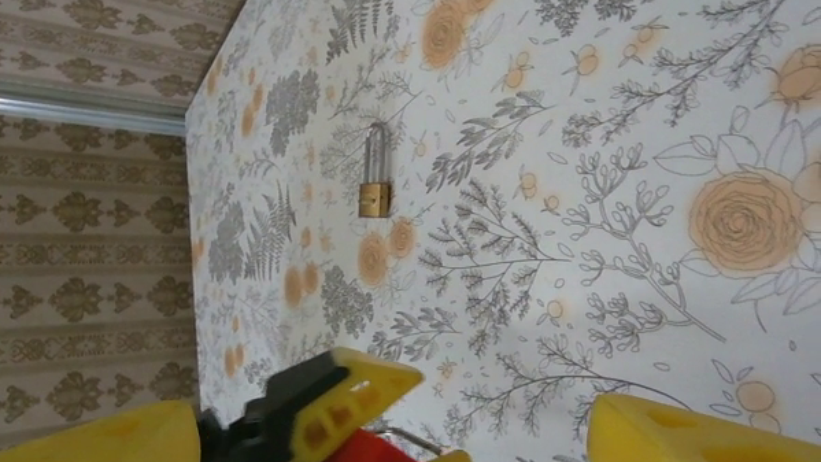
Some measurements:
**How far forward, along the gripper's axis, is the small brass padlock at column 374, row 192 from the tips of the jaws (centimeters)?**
29.9 cm more.

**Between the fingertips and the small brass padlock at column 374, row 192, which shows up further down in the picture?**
In the picture, the fingertips appear further down.

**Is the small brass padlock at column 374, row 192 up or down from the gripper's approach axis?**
It's down in the gripper's frame.

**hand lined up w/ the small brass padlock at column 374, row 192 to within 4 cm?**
No

